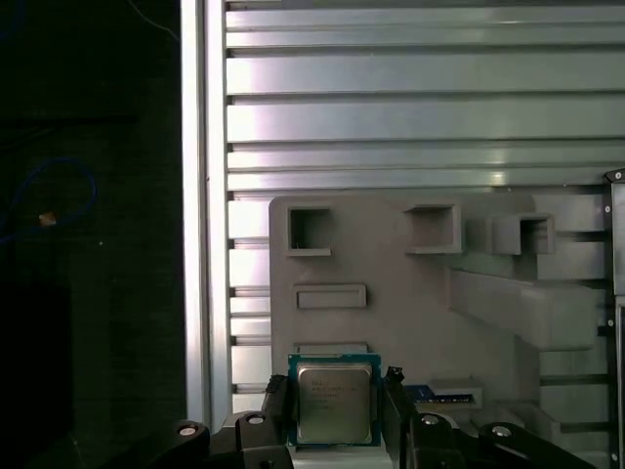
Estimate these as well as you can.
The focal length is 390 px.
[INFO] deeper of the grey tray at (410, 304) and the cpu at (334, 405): grey tray
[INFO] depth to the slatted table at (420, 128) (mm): 322
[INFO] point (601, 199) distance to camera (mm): 322
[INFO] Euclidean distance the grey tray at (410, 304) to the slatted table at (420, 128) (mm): 146
